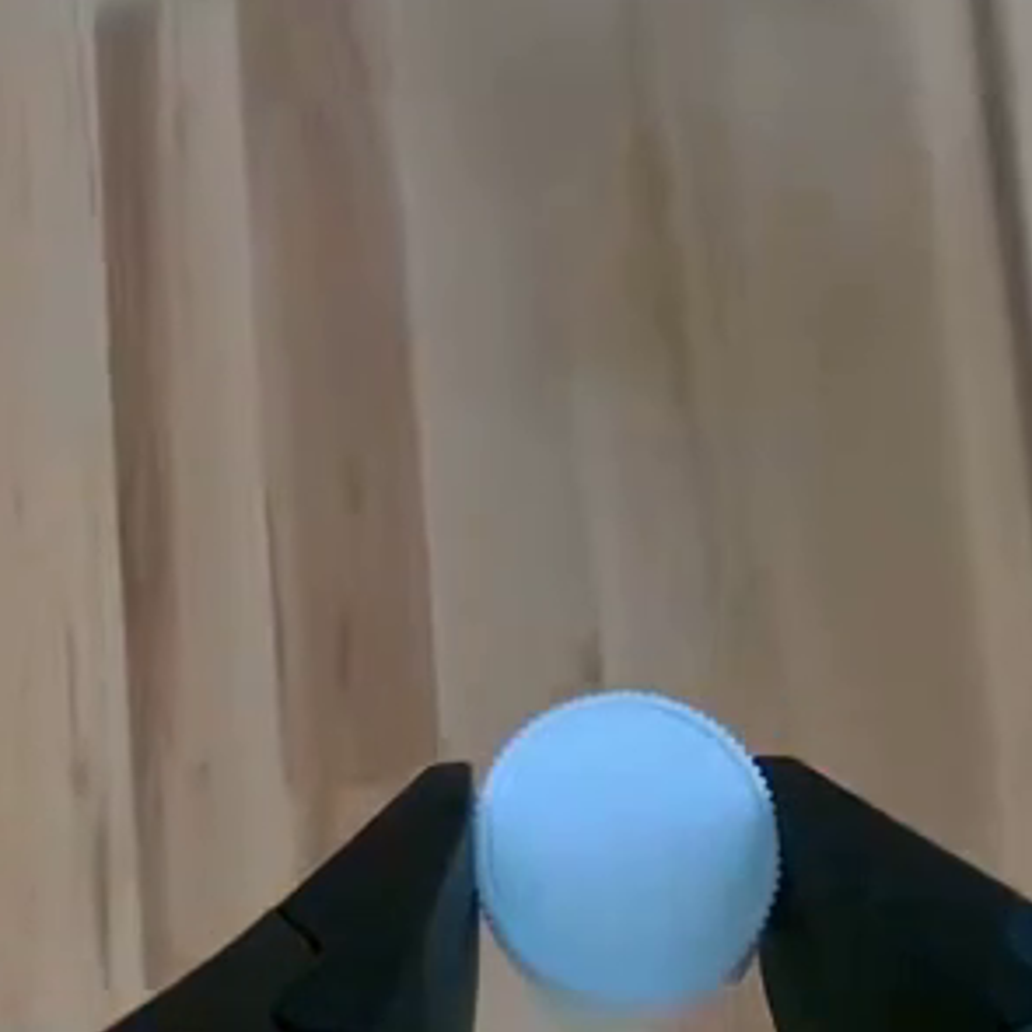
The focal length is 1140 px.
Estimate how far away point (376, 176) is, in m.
0.308
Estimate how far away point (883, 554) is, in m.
0.277
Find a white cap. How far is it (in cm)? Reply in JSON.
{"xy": [627, 841], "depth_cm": 9.4}
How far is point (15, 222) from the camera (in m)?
0.328
